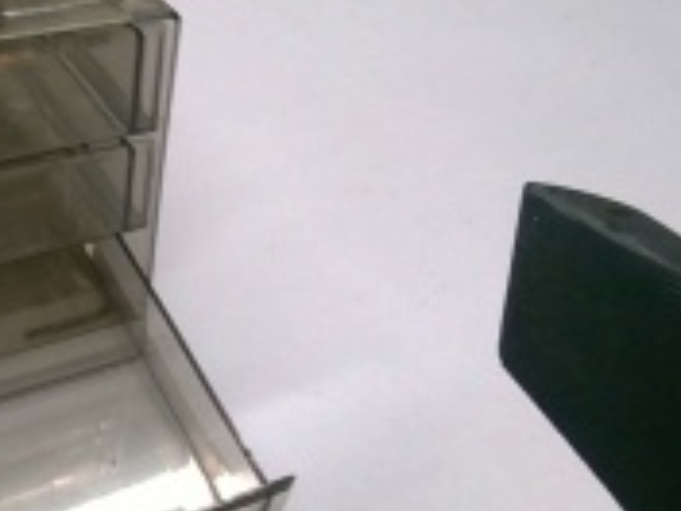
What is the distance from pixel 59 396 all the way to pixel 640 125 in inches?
11.79

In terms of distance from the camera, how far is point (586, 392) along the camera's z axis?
101mm

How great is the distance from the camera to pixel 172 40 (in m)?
0.20

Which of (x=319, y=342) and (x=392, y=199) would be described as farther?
(x=392, y=199)

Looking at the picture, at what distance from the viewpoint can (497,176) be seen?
1.174 ft

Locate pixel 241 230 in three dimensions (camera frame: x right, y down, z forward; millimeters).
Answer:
(-36, -9, 297)

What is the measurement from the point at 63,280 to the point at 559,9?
35.0cm

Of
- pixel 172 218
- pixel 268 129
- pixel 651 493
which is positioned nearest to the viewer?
pixel 651 493

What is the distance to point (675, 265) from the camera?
0.295ft

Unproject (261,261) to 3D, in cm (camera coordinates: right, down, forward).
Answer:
(-2.8, 0.2, 28.8)

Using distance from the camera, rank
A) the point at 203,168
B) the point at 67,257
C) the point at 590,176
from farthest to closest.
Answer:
the point at 590,176
the point at 203,168
the point at 67,257

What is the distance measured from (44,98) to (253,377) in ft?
0.35

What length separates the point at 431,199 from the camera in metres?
0.34

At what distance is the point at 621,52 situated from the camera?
470 millimetres

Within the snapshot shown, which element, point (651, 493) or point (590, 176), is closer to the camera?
point (651, 493)

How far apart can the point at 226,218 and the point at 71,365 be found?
0.285ft

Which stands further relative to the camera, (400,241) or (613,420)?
(400,241)

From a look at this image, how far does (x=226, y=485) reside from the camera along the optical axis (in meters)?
0.22

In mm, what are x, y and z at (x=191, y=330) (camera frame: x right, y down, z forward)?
(-47, 23, 257)

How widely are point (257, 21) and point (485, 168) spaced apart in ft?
0.46

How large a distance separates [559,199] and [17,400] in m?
0.17

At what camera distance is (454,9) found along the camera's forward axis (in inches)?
18.49

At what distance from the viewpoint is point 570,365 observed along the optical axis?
0.339 ft
